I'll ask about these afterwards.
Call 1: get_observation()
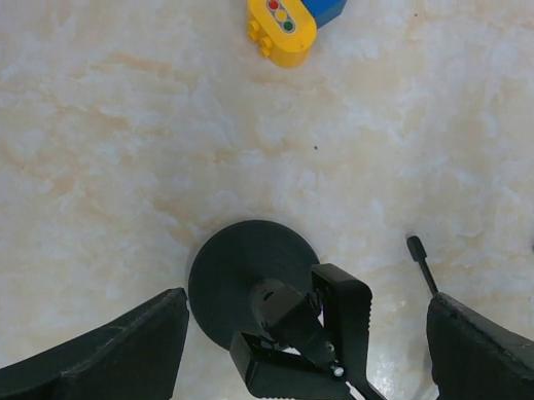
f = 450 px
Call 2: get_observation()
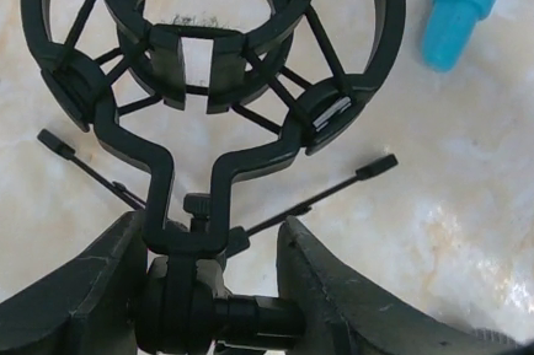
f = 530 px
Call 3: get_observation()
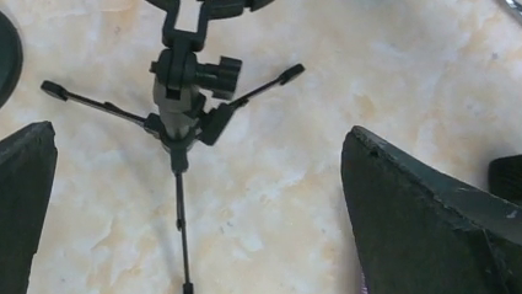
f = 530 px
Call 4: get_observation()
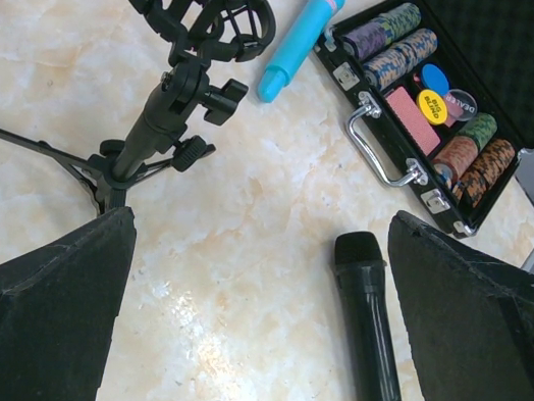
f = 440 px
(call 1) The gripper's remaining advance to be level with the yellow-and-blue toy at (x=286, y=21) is 10.9in.
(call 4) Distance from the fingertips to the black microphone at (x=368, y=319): 11.6in.
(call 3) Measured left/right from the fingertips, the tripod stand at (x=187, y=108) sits 0.1in to the left.
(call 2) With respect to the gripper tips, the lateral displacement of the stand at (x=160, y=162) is 0.4in to the left.
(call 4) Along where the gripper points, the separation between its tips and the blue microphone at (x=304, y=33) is 14.1in.
